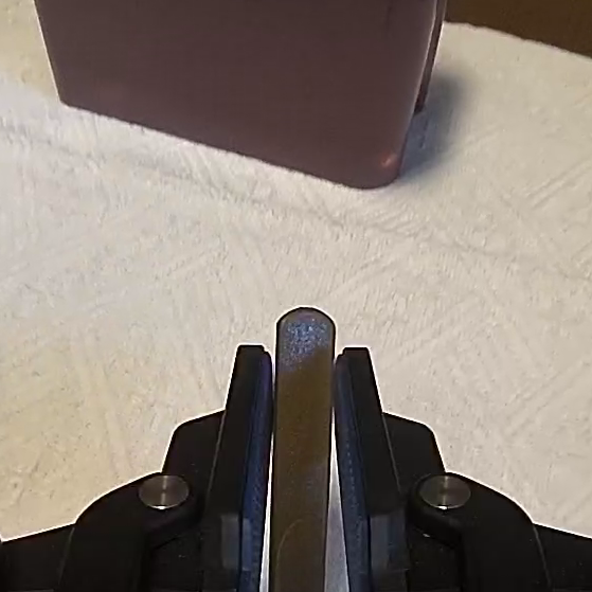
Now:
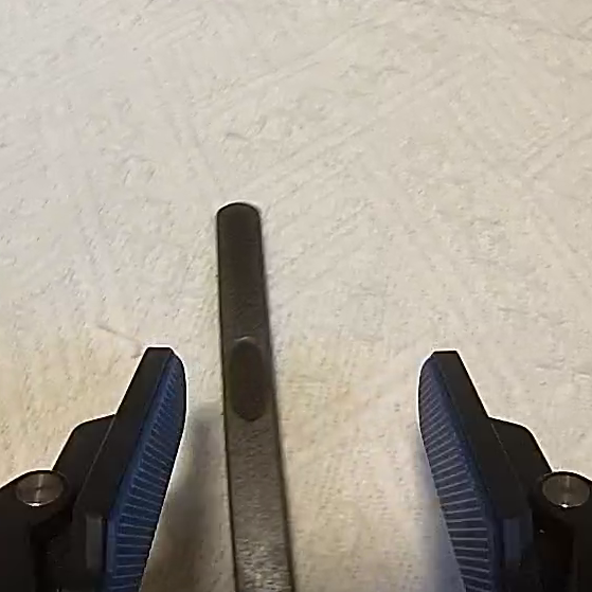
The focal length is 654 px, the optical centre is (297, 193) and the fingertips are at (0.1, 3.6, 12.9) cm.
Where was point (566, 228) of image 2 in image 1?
[538, 482]
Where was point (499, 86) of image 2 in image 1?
[493, 334]
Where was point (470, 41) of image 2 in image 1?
[470, 285]
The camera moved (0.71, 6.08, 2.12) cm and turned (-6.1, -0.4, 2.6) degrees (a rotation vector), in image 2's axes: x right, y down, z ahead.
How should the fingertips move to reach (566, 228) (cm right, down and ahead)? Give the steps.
In image 1: (538, 482)
Lens distortion: too large to triangulate
Depth by eye ≈ 17.7 cm
Right of the camera ≈ 7.7 cm
Down from the camera ≈ 1.0 cm
Offset = (right, down, depth) - fingertips = (7.7, 1.0, 17.7) - (0.1, 3.6, 12.9) = (7.6, -2.6, 4.8) cm
Between the fingers? no
